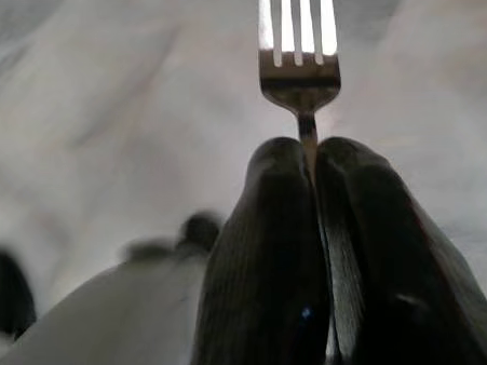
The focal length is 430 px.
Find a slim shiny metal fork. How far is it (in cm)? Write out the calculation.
Pixel: (301, 82)
Opposite edges: (260, 75), (338, 68)
Size in pixels = sqrt((338 - 260)^2 + (75 - 68)^2) = 78 px
True size: about 2.2 cm
Depth = focal length * true size / size in pixels = 430 * 2.2 / 78 = 12.1 cm
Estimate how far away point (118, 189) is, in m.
0.638
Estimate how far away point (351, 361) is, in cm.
6.1
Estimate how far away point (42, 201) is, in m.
0.640
